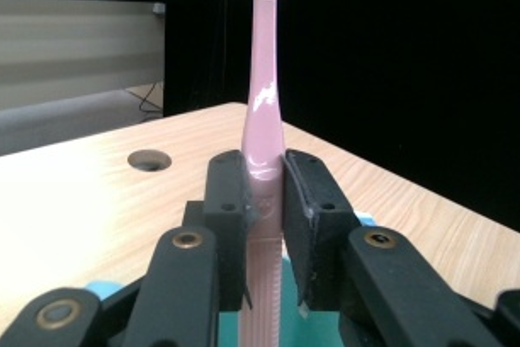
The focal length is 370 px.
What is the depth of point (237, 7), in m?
1.259
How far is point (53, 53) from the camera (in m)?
1.372
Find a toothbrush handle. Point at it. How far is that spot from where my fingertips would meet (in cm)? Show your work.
Where the fingertips would meet: pixel (259, 182), depth ≈ 11.4 cm
Toothbrush handle: pixel (262, 176), depth ≈ 10.0 cm
Forward = object depth - fingertip depth = 10.0 - 11.4 = -1.4 cm
Right of the fingertips ≈ 0.0 cm
Down from the fingertips ≈ -0.3 cm
Straight-line distance = √(forward² + right² + down²) = √((-1.4)² + 0.0² + (-0.3)²) = 1.4 cm
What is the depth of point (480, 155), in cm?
96.8
